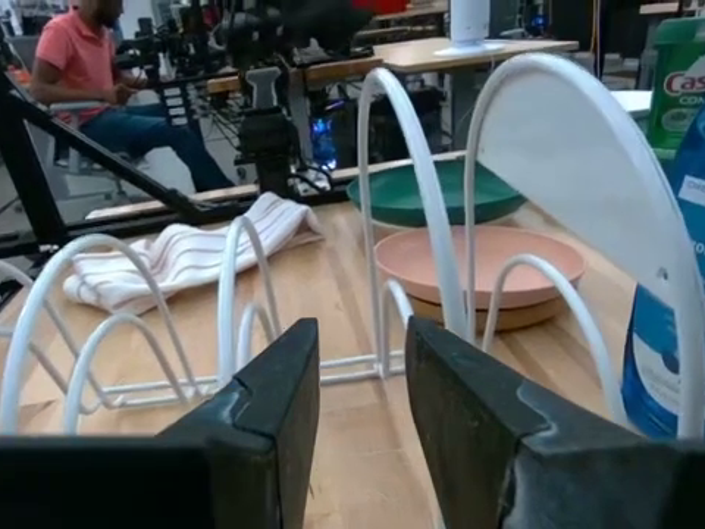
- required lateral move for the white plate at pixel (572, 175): Right.
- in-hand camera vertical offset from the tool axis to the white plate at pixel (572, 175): 1 inch up.
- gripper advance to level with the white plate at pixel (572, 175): 3 inches.
